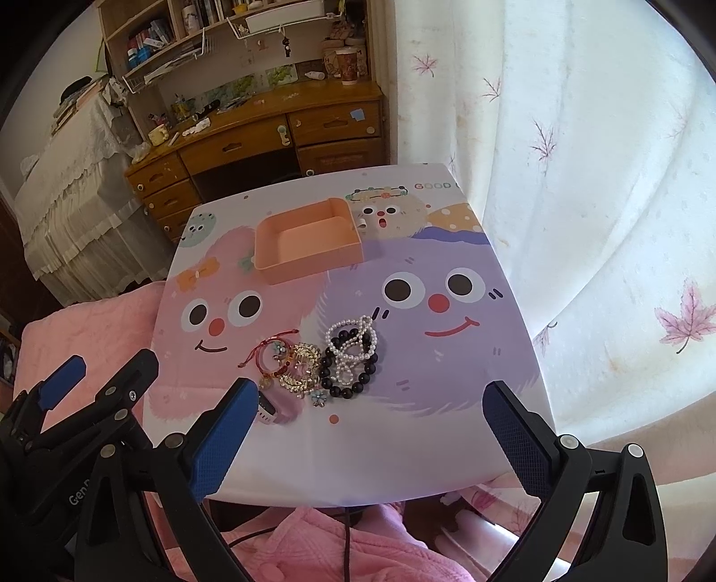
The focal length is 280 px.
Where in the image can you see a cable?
[347, 537]

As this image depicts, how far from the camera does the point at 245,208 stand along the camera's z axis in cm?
59.6

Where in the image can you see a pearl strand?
(354,340)

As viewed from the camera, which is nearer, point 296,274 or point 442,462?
point 442,462

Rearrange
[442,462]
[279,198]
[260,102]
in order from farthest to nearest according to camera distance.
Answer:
1. [260,102]
2. [279,198]
3. [442,462]

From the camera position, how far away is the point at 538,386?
0.377m

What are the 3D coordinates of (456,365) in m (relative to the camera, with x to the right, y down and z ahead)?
(0.134, 0.090, 0.398)

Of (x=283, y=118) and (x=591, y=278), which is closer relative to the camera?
(x=591, y=278)

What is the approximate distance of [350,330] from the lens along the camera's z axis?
43.1 cm

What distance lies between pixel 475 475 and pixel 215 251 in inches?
25.52

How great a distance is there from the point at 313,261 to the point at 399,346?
205 mm

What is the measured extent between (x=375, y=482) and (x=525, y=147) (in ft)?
1.791

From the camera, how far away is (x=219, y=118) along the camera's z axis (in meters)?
1.071

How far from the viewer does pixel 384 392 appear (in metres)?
0.388

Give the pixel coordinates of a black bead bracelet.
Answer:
[351, 372]

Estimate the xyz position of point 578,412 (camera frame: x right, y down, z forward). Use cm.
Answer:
(33.2, 16.7, 31.9)

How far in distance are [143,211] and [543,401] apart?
204.0cm

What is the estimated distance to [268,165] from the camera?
4.215ft

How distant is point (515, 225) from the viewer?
426mm

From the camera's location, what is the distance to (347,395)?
0.381 metres
